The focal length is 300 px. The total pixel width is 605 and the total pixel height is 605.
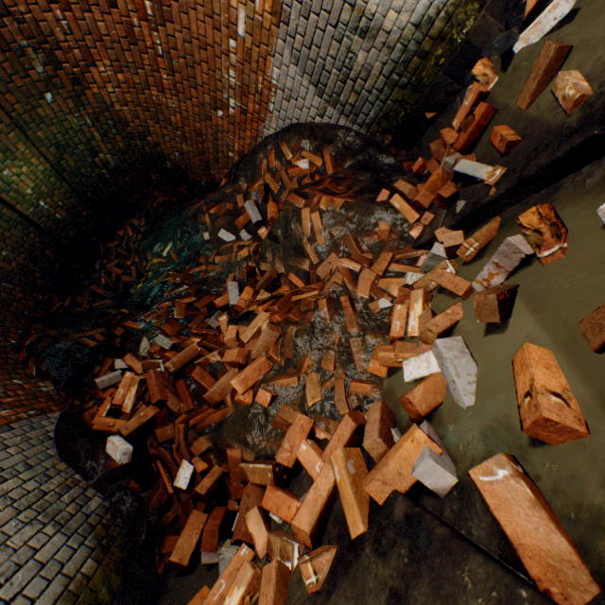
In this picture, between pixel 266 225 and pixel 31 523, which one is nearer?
pixel 31 523

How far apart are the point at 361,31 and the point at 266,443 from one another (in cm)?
354

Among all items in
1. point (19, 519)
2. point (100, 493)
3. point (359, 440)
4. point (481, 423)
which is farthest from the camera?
point (100, 493)

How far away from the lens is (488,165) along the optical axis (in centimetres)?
204

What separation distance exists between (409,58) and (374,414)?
305cm

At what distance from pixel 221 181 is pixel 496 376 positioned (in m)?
4.87

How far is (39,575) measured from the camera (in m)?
1.75

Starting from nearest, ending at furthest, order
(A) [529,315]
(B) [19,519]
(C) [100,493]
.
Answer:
(A) [529,315] < (B) [19,519] < (C) [100,493]

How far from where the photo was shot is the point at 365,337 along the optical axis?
2273 mm

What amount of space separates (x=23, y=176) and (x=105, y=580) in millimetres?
5014

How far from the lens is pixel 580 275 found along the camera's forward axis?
110 cm

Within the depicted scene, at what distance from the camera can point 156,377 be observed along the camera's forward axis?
8.87 feet

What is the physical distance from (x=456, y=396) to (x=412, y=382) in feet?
1.25

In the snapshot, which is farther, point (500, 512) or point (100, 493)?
point (100, 493)

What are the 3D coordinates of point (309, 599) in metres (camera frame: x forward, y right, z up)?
(1.14, 0.03, -1.12)

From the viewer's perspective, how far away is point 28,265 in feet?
16.9

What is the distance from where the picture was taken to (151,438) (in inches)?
104

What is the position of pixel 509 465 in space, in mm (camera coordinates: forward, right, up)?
(822, 564, -443)

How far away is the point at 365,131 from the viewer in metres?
3.56

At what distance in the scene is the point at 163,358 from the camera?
2881 millimetres

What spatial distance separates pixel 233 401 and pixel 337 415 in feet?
3.08

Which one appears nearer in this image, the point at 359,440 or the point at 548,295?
the point at 548,295

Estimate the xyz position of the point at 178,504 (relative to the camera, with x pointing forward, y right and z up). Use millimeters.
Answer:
(2471, -1015, -1648)
